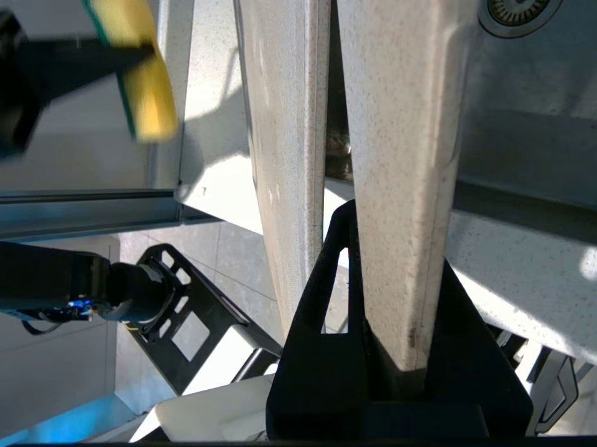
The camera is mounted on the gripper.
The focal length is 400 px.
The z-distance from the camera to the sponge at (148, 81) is 25.0cm.
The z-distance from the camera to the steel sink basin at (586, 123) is 47.7cm.
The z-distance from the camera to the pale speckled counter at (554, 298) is 33.7cm.
